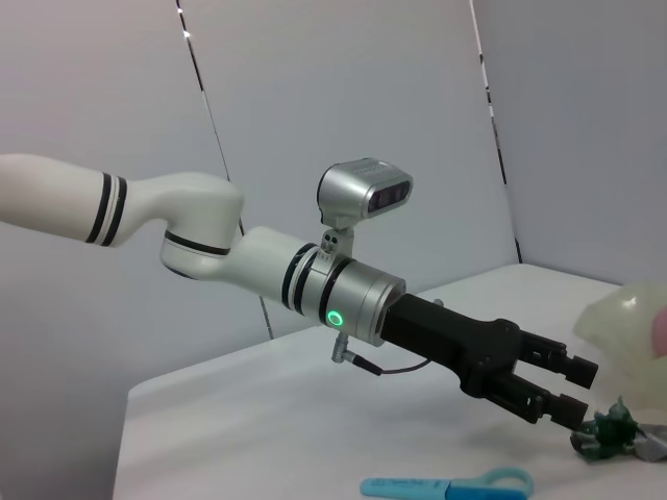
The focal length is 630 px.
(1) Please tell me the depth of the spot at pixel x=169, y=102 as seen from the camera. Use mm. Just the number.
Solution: 842
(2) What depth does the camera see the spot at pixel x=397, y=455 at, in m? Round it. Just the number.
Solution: 0.50
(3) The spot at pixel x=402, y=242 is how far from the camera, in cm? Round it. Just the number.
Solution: 94
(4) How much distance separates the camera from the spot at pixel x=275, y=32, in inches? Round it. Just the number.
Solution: 34
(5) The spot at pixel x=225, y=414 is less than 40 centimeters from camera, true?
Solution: No.
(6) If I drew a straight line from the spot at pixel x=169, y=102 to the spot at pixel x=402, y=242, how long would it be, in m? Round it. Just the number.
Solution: 0.38
